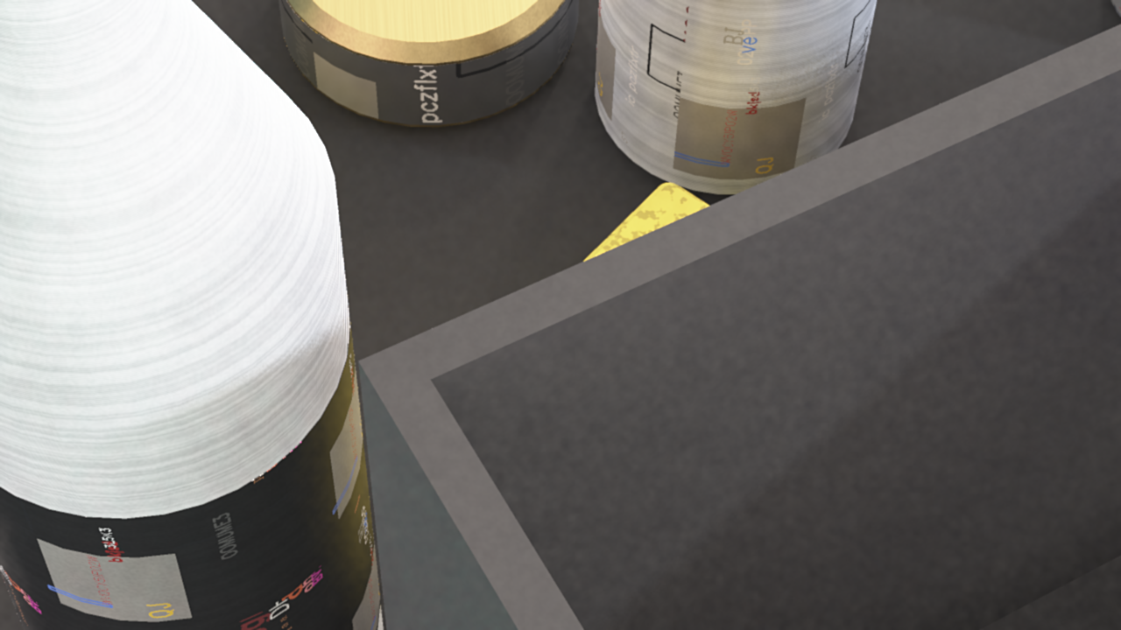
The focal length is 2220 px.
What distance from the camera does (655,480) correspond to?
0.377m

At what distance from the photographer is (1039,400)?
438 mm

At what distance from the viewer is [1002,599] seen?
20.63 inches

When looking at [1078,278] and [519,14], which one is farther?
[519,14]

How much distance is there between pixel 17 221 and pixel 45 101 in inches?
0.85

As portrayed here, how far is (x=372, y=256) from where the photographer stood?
23.41 inches

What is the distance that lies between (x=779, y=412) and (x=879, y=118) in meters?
0.259

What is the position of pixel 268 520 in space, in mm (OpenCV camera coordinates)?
(-52, 37, 398)

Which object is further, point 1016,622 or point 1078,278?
point 1016,622

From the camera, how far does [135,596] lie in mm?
403

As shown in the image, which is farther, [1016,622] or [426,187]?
[426,187]

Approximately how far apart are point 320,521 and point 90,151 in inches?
4.41

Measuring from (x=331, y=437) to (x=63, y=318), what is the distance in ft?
0.241

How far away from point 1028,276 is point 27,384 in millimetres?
172

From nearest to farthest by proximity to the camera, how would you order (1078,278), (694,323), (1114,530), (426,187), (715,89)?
(694,323)
(1078,278)
(1114,530)
(715,89)
(426,187)

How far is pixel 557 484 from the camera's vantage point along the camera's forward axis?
14.13 inches

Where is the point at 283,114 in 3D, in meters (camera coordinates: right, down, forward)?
(-0.045, -0.033, 0.363)

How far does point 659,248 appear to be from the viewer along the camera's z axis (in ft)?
1.072

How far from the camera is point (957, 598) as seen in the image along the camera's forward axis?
50.6 centimetres

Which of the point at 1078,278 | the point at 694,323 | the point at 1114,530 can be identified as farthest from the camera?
the point at 1114,530

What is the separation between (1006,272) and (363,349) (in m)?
0.233

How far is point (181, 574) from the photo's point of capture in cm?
39.8

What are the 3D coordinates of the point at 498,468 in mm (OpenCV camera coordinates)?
(-10, 24, 344)
